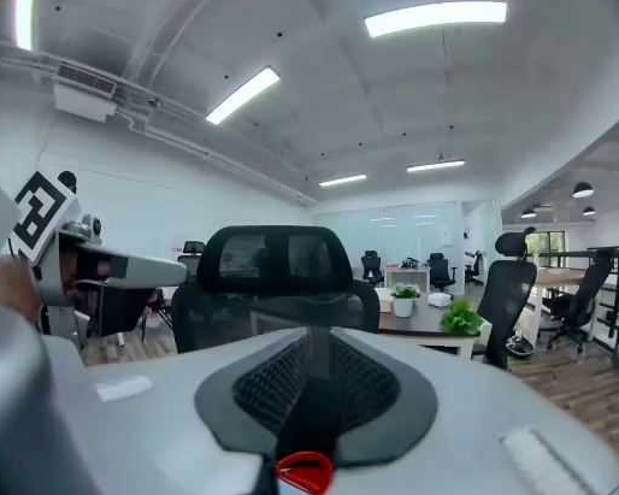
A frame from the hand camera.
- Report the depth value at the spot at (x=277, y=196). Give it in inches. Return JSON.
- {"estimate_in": 97}
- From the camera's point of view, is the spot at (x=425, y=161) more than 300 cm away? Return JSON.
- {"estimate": false}
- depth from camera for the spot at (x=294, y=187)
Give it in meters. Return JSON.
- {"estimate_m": 2.46}
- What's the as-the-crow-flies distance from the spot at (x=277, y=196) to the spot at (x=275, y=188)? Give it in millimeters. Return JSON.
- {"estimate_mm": 143}
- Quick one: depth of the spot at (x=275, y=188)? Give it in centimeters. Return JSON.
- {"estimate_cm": 234}
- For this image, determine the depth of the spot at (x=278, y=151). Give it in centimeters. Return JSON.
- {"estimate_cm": 208}
